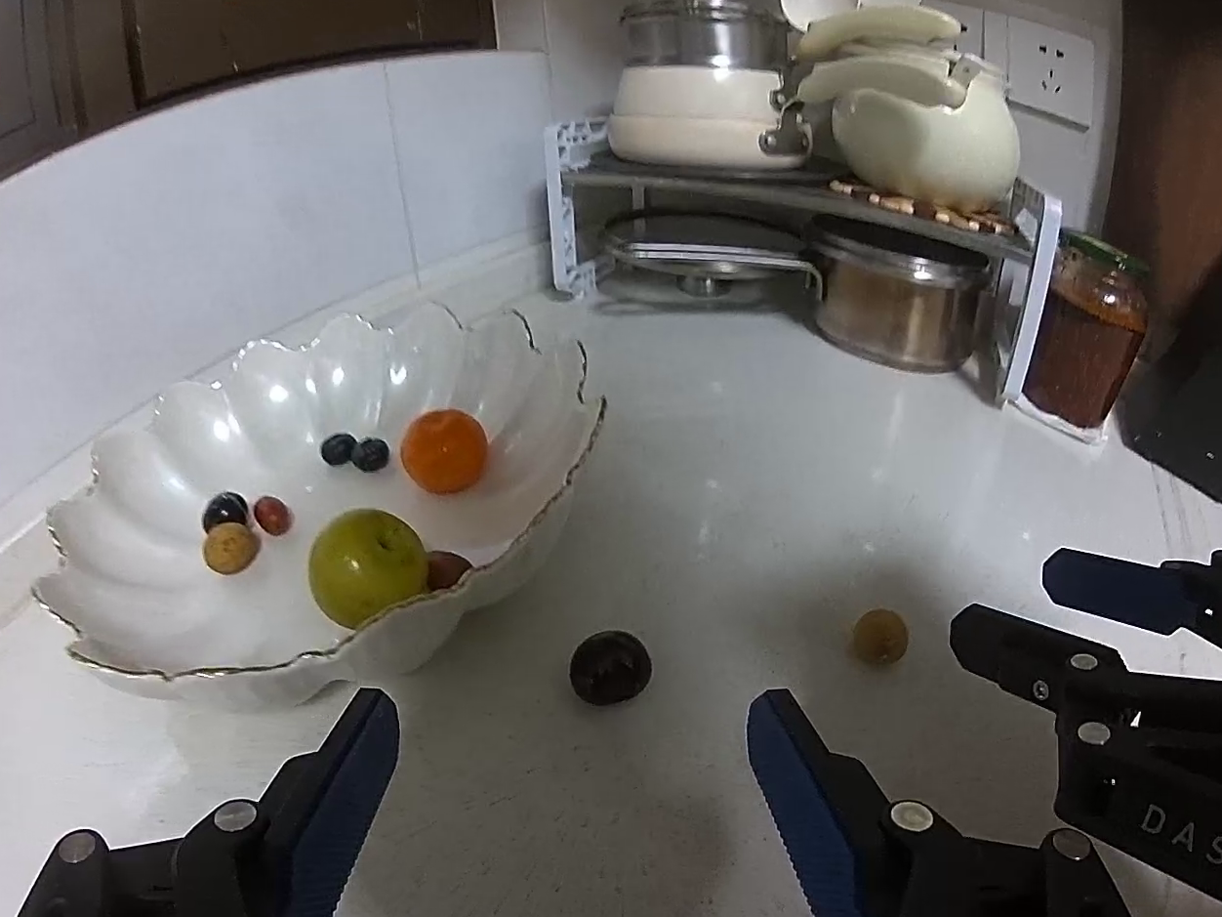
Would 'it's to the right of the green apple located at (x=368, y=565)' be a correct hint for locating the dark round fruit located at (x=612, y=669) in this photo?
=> yes
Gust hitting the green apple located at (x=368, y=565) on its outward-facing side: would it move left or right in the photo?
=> right
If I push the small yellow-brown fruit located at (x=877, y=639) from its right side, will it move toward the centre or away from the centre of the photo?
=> toward the centre
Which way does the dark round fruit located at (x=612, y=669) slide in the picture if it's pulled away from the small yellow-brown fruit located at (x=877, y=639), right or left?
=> left
